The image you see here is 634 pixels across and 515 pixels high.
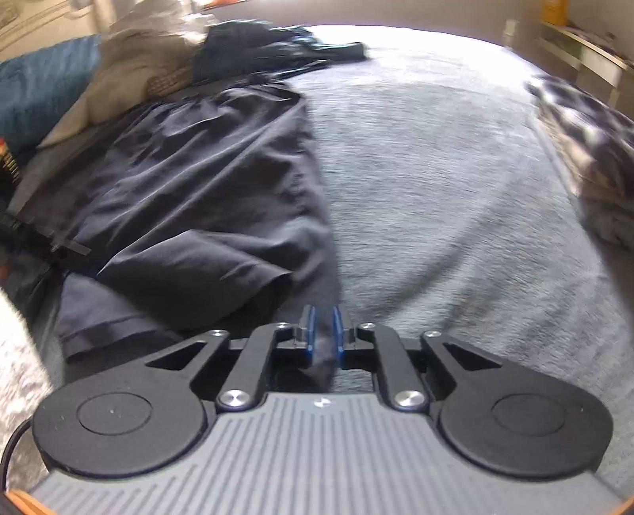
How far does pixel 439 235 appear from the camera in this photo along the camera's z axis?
0.743ft

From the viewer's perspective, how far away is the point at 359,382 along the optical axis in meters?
0.149

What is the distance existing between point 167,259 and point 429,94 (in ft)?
1.526

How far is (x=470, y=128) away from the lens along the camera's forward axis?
0.342m

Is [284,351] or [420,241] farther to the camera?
[420,241]

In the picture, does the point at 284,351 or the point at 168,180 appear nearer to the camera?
the point at 284,351

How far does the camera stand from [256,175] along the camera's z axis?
271 mm

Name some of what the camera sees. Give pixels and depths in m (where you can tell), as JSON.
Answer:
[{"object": "blue pillow", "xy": [40, 91]}, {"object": "bed cover", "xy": [455, 197], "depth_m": 0.254}]

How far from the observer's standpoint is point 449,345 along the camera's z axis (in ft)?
0.278

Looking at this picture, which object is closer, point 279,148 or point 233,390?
point 233,390

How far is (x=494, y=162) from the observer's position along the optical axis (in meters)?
0.289

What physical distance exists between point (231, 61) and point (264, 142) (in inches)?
13.90

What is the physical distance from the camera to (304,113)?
35.6 cm

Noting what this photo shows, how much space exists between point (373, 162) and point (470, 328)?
0.198 m

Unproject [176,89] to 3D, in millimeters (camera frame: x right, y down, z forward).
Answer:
(-323, -365, 510)

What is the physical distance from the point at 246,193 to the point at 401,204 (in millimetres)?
140

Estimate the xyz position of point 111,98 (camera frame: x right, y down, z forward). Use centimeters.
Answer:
(-45.7, -33.7, 44.0)

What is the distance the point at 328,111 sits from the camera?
393 mm
